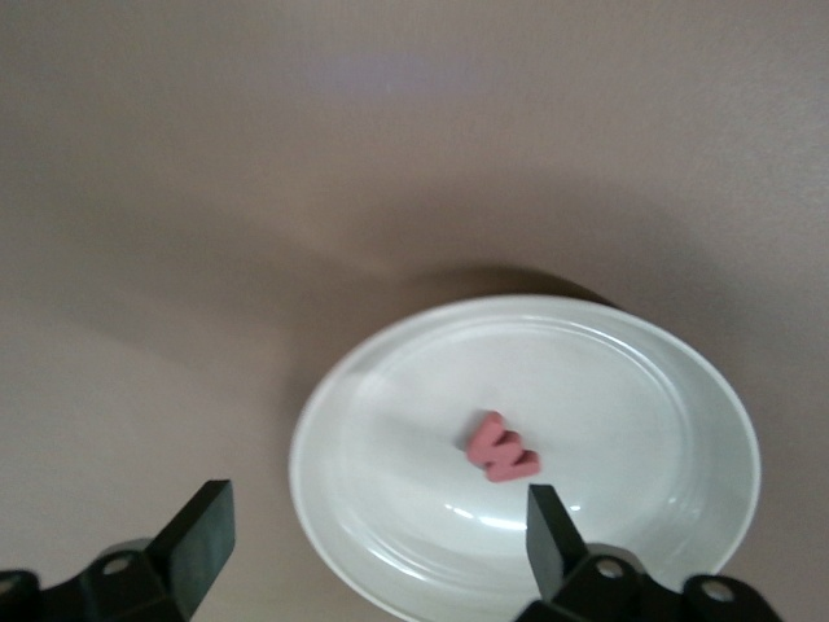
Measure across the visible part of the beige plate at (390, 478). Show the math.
True size ≈ 19.1 cm
Edge pixels: (293, 498), (745, 412)
Size in the image = √((745 - 293)² + (498 - 412)²) = 460 px
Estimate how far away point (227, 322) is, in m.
0.22
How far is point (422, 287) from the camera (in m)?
0.21
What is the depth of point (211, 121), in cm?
18.6
